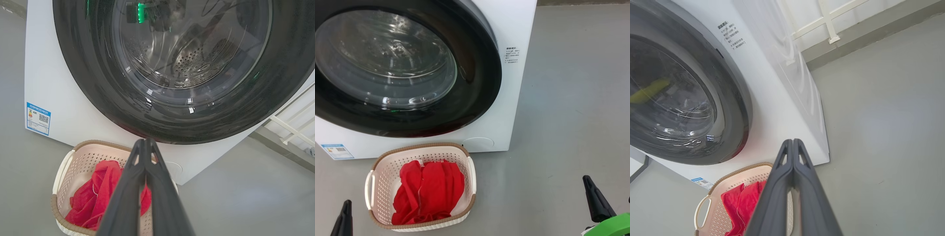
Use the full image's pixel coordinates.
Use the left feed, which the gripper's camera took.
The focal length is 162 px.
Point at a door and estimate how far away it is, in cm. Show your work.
Pixel: (285, 81)
Edge pixels: (70, 72), (311, 72)
Apparent size = 311 − 70 = 241 px
True size ≈ 45.6 cm
Distance from the camera = focal length × true size / apparent size = 162 × 45.6 / 241 = 30.7 cm
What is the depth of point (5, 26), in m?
0.721
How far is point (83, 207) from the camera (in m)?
0.373
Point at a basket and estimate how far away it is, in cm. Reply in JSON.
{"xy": [64, 171], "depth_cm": 34.4}
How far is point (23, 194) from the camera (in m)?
0.380
